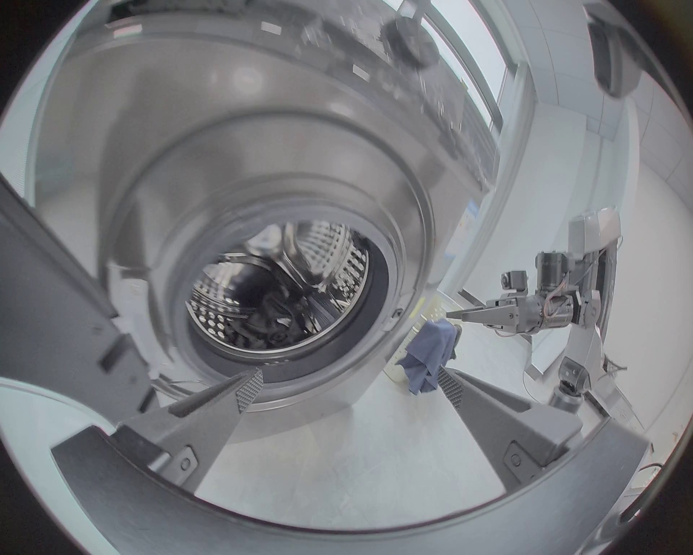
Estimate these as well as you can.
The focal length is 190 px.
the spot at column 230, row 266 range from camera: 16.7 inches
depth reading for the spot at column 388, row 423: 22.1 inches
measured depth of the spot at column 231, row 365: 10.1 inches
